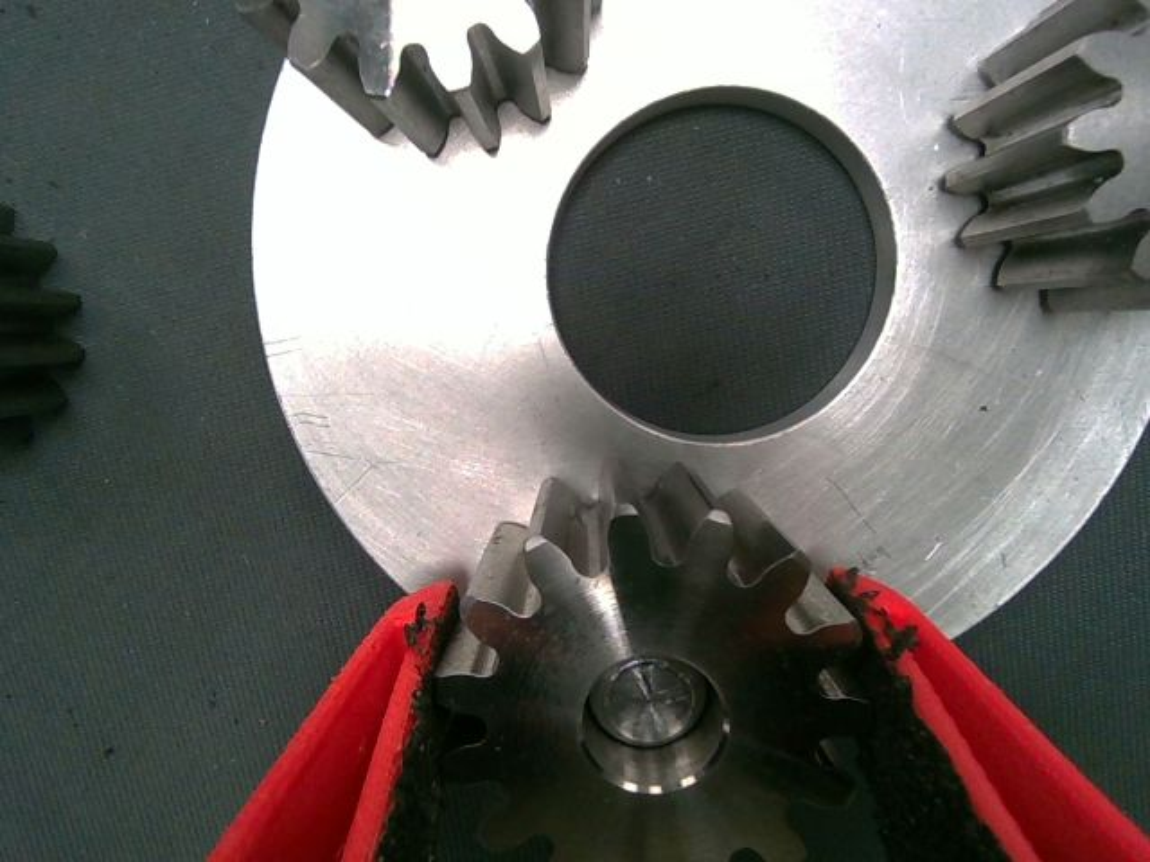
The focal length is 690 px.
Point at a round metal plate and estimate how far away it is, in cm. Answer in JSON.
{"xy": [983, 421], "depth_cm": 10.2}
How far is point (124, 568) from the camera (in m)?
0.114
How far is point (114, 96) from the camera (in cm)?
10.2
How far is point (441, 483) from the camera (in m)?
0.105
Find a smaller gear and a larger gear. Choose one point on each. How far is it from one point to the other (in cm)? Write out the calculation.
Smaller gear: pixel (1061, 124), depth ≈ 7.4 cm
Larger gear: pixel (649, 647), depth ≈ 7.5 cm
Difference across the image ≈ 7.2 cm
Depth difference = 7.5 − 7.4 = 0.1 cm
Straight-line distance = √(difference across the image² + depth difference²) = √(7.2² + 0.1²) = 7.2 cm
